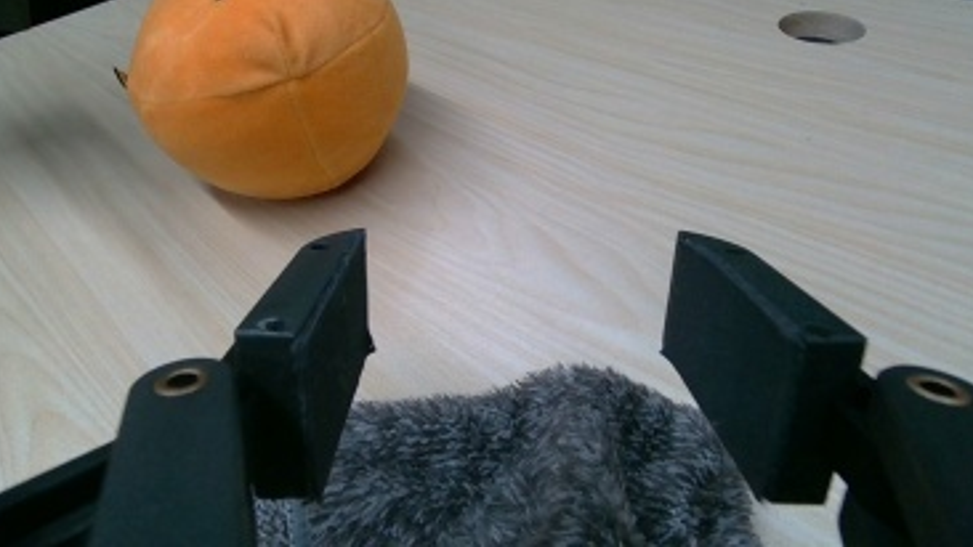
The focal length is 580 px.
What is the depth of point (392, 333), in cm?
22.0
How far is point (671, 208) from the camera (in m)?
0.255
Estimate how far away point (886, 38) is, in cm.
34.8
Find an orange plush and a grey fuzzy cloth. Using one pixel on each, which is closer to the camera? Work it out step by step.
Orange plush: at (269, 73), depth ≈ 22.1 cm
Grey fuzzy cloth: at (567, 460), depth ≈ 13.1 cm
Comparison: 13.1 < 22.1
Answer: grey fuzzy cloth
